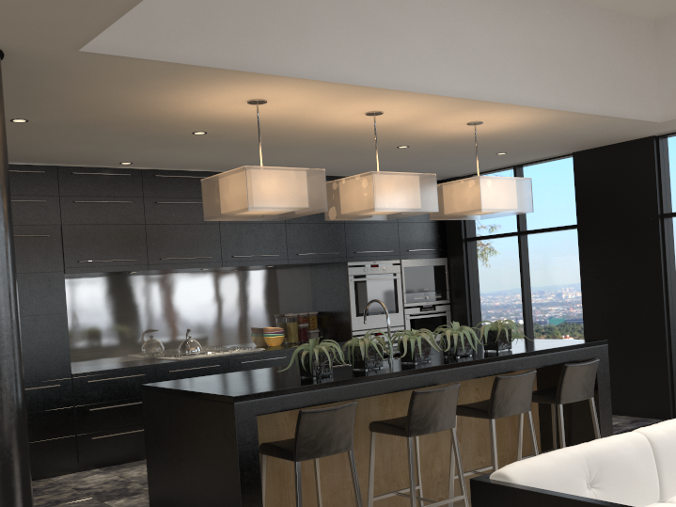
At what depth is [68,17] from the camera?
3.44 meters

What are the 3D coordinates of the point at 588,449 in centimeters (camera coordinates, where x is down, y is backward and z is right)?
(87, -361, 111)

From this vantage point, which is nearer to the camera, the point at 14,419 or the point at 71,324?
the point at 14,419

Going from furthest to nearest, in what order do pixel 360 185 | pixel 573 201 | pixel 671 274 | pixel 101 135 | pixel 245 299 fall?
pixel 245 299, pixel 573 201, pixel 671 274, pixel 101 135, pixel 360 185

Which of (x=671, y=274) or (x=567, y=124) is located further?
(x=671, y=274)

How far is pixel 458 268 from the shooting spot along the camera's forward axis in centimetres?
926

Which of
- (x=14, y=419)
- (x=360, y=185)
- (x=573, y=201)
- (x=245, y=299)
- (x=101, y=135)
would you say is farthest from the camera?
(x=245, y=299)

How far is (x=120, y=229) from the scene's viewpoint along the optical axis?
7.17 m

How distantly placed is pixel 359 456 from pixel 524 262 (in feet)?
12.8

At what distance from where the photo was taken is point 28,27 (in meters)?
3.54

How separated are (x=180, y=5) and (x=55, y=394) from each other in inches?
148

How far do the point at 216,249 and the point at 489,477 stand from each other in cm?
472

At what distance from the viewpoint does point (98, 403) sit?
22.8ft

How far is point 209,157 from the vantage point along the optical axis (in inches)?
275

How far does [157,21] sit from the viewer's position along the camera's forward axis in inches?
163

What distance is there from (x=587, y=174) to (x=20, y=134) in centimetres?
497

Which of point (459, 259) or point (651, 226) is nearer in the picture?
point (651, 226)

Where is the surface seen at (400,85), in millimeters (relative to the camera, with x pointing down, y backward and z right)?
(-1004, -5020, 373)

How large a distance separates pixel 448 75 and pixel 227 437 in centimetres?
263

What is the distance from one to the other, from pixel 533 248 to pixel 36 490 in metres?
5.18

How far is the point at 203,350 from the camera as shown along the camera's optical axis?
806 cm

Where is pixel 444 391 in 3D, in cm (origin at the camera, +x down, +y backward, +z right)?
(82, -487, 63)

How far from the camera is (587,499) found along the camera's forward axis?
2956mm
